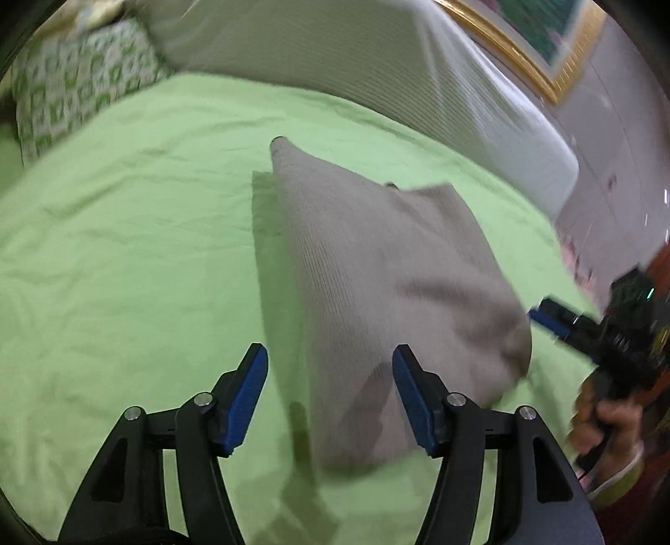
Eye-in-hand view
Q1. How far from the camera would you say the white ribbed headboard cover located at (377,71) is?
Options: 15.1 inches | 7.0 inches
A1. 15.1 inches

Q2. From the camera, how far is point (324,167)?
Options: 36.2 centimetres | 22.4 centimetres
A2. 22.4 centimetres

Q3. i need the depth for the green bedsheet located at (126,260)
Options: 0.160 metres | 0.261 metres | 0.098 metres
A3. 0.160 metres

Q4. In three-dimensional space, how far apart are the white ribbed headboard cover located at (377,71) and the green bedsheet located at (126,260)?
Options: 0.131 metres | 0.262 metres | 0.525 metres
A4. 0.525 metres

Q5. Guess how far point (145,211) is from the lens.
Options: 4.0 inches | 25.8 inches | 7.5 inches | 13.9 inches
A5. 7.5 inches

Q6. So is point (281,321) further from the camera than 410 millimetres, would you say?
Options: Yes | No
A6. No

